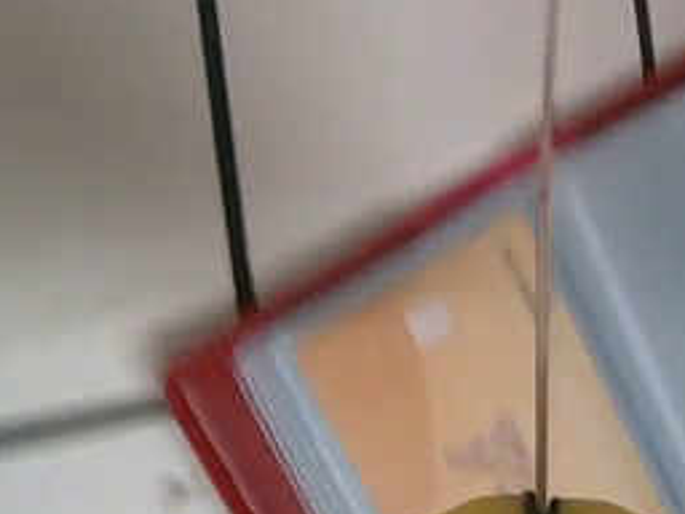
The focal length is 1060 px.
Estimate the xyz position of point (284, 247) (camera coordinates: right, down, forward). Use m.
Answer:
(-0.010, -0.002, 0.211)

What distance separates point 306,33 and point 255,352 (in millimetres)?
63

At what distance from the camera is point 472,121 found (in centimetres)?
22.3

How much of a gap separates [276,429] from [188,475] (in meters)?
0.019

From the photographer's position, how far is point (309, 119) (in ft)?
0.694

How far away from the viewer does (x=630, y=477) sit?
224 millimetres

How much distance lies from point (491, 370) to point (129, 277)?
7.1 centimetres

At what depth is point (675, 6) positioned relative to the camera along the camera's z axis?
23.8 cm

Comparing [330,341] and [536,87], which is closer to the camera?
[330,341]

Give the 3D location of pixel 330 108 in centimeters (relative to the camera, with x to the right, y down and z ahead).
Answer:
(-0.2, -3.0, 21.3)

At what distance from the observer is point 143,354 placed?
0.666ft

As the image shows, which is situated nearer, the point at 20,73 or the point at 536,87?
the point at 20,73

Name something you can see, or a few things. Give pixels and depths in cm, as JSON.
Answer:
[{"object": "credit card", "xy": [549, 244], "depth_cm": 21.8}]

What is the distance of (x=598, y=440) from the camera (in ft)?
0.726

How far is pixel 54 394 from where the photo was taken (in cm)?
19.8

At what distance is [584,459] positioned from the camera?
8.67 inches

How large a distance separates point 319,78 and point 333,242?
0.032 meters
